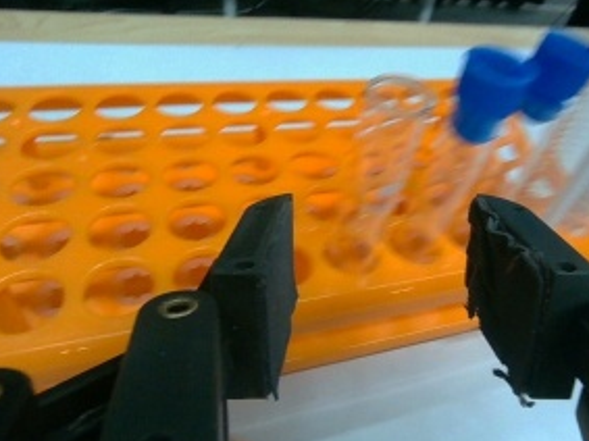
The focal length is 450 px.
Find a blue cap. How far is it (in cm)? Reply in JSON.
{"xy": [567, 59], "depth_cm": 10.8}
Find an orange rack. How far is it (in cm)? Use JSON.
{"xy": [80, 188], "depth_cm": 14.6}
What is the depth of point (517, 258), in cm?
8.1
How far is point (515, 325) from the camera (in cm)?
8.2
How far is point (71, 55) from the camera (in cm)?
28.5
